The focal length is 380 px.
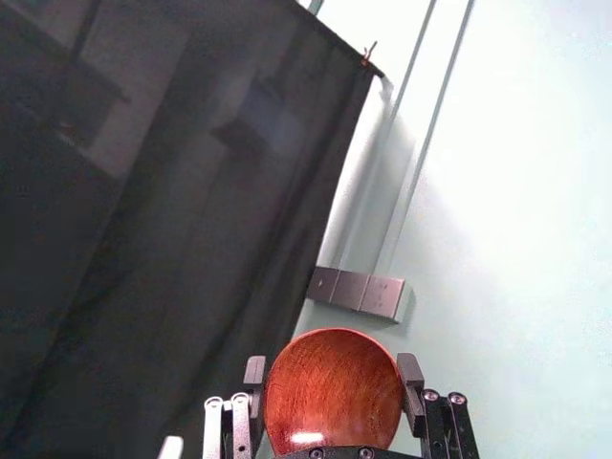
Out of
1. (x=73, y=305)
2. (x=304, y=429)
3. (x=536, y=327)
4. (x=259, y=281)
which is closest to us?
(x=304, y=429)

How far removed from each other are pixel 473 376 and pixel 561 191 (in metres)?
0.381

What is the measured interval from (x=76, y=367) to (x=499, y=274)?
0.829 m

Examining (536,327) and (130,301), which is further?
(130,301)

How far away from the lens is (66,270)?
0.702 metres

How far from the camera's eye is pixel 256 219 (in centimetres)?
92.2

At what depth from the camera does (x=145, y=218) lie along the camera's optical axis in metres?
0.783

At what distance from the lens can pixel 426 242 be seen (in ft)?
2.761

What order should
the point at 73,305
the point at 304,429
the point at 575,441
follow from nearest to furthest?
the point at 304,429 → the point at 575,441 → the point at 73,305

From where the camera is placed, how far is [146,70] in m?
0.782

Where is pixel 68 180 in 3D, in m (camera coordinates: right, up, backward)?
(-0.446, 0.094, -0.703)

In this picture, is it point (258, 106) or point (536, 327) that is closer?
point (536, 327)

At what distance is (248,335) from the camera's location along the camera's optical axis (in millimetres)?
897

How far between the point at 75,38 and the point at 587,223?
3.275ft

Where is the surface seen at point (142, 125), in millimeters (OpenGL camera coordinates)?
(-337, 217, -777)

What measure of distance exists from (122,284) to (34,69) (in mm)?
427

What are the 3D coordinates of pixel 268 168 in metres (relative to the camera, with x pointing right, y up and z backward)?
(-0.093, 0.155, -0.948)

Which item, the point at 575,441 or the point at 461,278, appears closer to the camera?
the point at 575,441

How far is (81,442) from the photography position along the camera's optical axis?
0.721 metres

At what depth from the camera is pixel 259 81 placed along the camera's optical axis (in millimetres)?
934

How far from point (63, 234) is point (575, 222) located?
935 millimetres

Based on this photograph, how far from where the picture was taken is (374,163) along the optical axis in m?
1.043

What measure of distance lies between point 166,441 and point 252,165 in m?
0.683
